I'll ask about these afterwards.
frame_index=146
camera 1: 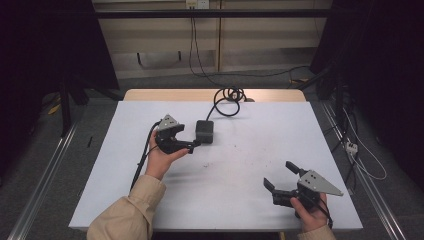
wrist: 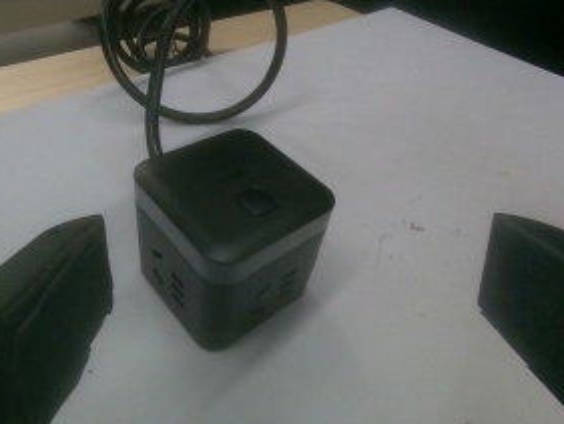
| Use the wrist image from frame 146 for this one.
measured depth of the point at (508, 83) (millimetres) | 420 |
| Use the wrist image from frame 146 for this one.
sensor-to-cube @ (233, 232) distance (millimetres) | 144 |
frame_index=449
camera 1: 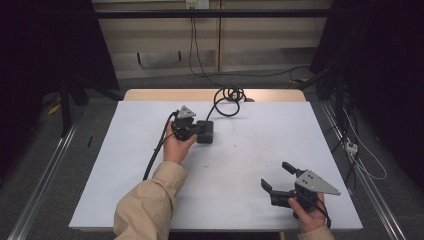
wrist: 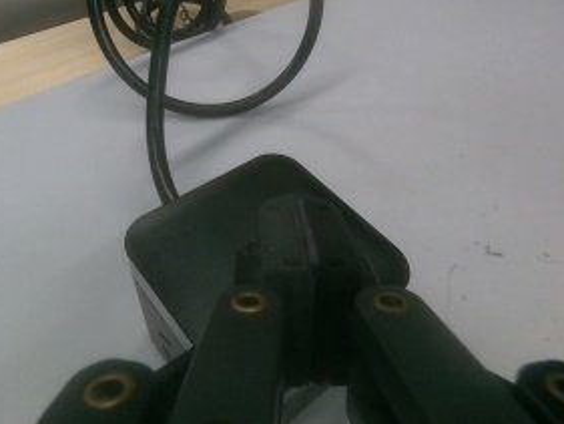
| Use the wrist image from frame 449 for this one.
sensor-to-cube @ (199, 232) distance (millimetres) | 115 |
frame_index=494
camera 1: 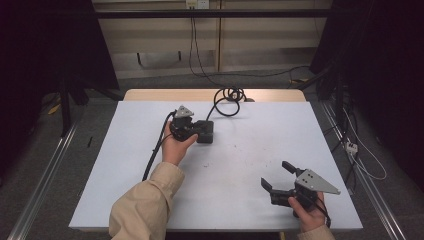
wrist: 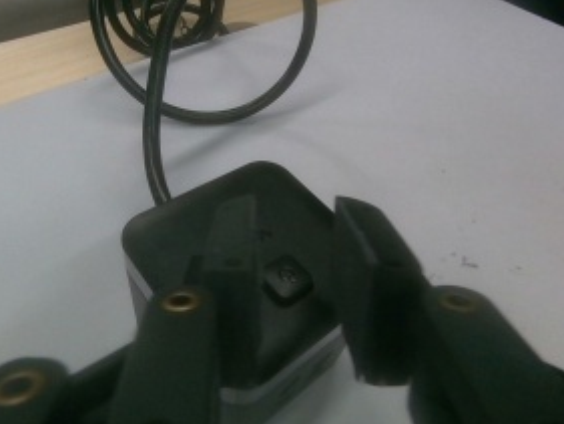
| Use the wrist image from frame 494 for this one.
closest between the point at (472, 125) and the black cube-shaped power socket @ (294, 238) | black cube-shaped power socket @ (294, 238) |
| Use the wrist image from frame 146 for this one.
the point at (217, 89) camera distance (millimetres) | 325 |
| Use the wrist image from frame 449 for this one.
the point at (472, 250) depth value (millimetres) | 199 |
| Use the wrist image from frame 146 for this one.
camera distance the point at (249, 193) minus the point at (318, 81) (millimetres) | -202 |
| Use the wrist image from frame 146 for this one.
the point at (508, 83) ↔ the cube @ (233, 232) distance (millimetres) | 380 |
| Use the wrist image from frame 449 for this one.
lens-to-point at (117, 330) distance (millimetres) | 154 |
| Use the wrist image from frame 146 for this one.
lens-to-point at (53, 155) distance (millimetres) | 240 |
